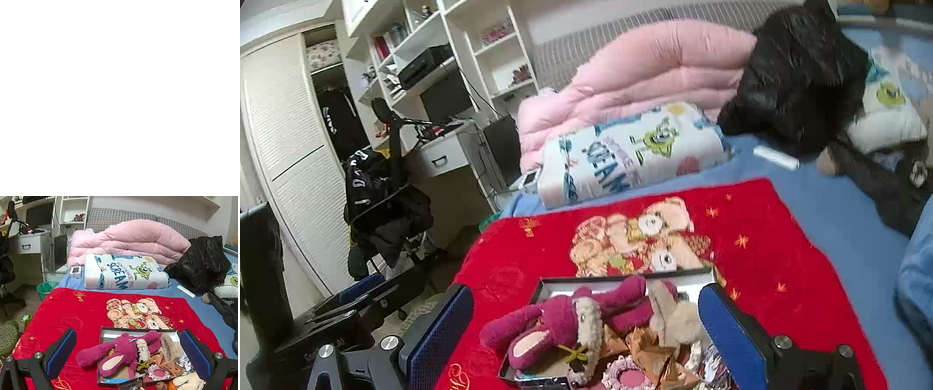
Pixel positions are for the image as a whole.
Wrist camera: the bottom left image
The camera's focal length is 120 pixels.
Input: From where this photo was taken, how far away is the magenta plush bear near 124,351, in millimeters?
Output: 327 millimeters.
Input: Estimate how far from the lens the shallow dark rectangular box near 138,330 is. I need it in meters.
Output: 0.444 meters.
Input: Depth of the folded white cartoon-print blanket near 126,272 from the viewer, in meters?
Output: 0.791 meters.
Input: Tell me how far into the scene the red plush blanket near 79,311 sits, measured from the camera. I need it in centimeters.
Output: 53.5 centimeters.
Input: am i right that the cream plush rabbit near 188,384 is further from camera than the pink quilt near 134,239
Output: No.
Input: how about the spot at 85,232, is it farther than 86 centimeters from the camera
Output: Yes.
